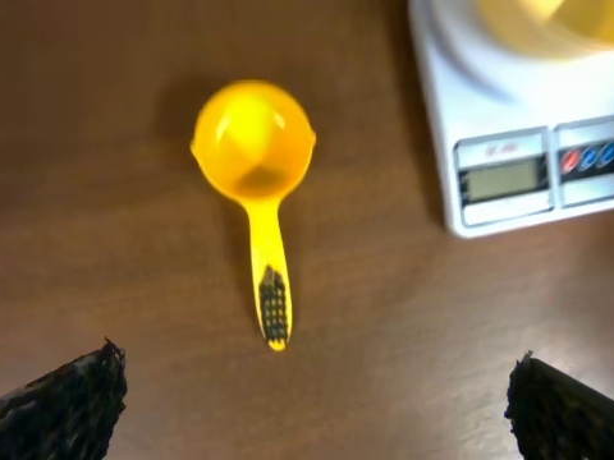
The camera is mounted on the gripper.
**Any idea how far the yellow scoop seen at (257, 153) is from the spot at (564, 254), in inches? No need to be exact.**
9 inches

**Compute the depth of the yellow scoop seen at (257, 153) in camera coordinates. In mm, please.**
258 millimetres

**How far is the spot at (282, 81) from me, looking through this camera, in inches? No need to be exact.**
11 inches

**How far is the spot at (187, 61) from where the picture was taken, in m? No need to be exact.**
0.26 metres

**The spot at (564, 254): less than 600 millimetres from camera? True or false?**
true

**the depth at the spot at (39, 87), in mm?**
250 millimetres

